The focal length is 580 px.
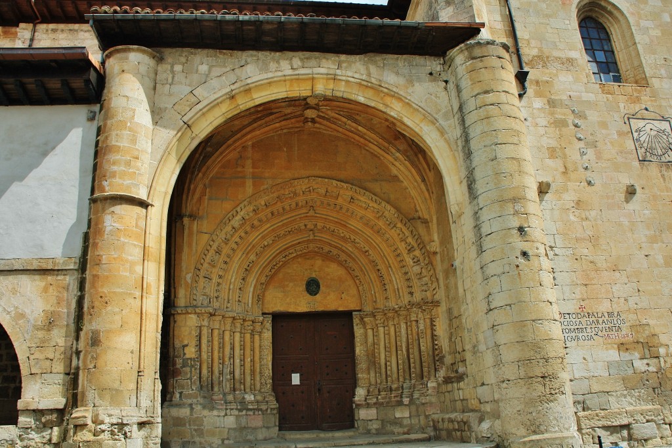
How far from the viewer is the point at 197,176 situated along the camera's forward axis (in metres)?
10.1

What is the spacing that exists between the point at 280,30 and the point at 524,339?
5215mm

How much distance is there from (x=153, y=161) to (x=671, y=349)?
288 inches

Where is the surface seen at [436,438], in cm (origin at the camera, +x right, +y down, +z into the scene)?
(155, 330, 888)

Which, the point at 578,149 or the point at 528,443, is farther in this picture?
the point at 578,149

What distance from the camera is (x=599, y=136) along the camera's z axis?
862 centimetres

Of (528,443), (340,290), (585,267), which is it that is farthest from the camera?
(340,290)

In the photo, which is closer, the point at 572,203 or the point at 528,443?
the point at 528,443

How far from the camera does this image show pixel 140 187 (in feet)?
24.2

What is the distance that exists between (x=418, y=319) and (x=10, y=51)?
723cm

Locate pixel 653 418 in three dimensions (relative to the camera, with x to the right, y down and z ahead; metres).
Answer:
(4.00, 2.44, 7.27)

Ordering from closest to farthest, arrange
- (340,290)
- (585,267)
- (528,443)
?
(528,443), (585,267), (340,290)

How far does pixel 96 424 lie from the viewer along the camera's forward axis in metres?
6.30

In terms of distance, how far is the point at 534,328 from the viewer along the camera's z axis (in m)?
6.81

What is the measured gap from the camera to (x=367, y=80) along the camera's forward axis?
27.6 ft

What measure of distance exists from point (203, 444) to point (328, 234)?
4.17 meters

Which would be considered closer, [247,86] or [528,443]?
[528,443]

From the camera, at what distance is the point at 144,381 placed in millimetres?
6719

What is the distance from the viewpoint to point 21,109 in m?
7.80

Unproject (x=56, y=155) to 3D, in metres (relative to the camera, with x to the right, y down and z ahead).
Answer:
(-3.67, -0.89, 7.58)

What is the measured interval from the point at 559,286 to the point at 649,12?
213 inches

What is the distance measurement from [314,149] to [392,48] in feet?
9.21

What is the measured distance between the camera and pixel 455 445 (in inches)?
279
